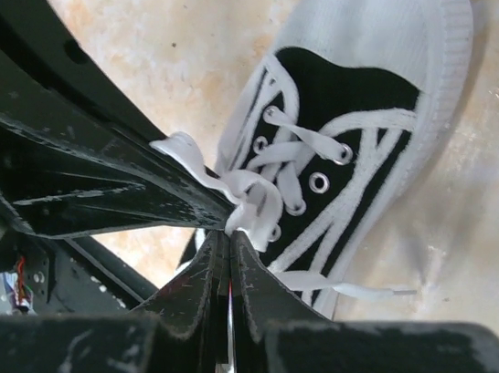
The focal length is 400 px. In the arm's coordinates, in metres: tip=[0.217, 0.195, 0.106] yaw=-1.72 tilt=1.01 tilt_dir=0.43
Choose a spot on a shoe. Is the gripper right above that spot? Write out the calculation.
Shoe: at (340, 119)
Where the gripper would land: (275, 227)
Offset right in the image ≈ 0.022 m
Offset up in the image ≈ 0.046 m
Image right, in the arm's axes = (cos(yaw), sin(yaw)) = (cos(-1.72), sin(-1.72)) = (-0.149, -0.989)
Image up, in the arm's axes = (-sin(yaw), cos(yaw)) = (0.989, -0.149)
Move = offset right × image right + offset up × image up = 0.022 × (-0.149, -0.989) + 0.046 × (0.989, -0.149) = (0.042, -0.029) m
Target = tip + move = (0.217, 0.195) + (0.042, -0.029) = (0.259, 0.166) m
Length of the move = √(0.042² + (-0.029)²) = 0.051 m
Lined up (within 0.02 m)? 0.051 ≥ 0.02, so no
